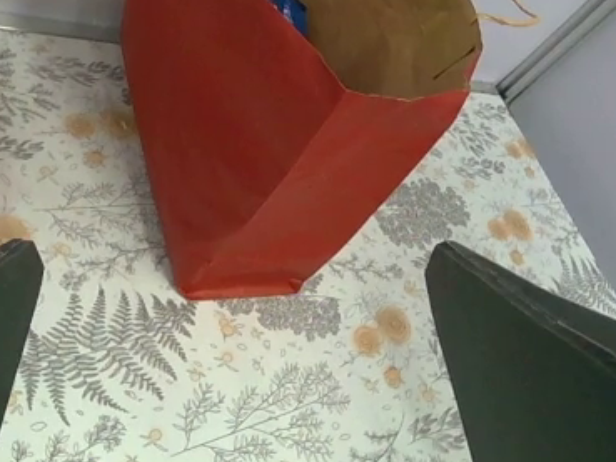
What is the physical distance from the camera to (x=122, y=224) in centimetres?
54.9

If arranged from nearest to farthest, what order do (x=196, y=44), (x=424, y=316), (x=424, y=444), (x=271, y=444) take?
(x=196, y=44) → (x=271, y=444) → (x=424, y=444) → (x=424, y=316)

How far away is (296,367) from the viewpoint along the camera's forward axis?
0.57 m

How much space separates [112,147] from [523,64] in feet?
2.28

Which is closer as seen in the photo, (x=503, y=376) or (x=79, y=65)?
(x=503, y=376)

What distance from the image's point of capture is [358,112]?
38.3 centimetres

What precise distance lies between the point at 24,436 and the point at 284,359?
0.22m

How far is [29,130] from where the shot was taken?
0.55 metres

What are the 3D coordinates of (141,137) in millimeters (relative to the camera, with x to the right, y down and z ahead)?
(-150, -84, 567)

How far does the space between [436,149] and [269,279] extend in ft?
1.20

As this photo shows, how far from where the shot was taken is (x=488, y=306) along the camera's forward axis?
0.394ft

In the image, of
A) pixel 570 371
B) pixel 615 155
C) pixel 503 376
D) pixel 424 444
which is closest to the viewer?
pixel 570 371

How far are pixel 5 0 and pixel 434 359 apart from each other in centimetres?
54.6

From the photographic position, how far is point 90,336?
487 mm

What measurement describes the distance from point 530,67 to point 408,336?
0.56 meters

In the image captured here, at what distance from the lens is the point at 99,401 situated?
0.47m

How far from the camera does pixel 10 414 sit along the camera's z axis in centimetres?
43.1

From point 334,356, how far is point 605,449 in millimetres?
516

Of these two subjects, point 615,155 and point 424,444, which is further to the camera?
point 615,155

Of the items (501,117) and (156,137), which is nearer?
(156,137)

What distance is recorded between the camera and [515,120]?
3.237ft

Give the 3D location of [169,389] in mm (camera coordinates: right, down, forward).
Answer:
(-106, 120, 498)

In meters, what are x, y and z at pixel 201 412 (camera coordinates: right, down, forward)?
(-0.082, 0.138, 0.502)
